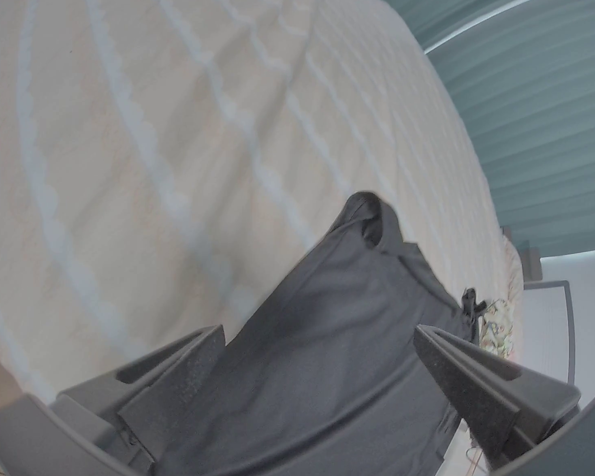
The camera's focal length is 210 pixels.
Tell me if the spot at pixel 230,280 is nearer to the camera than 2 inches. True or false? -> False.
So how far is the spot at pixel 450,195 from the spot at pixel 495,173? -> Straight line: 48.0 inches.
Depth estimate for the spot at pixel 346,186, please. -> Around 8.6 inches.
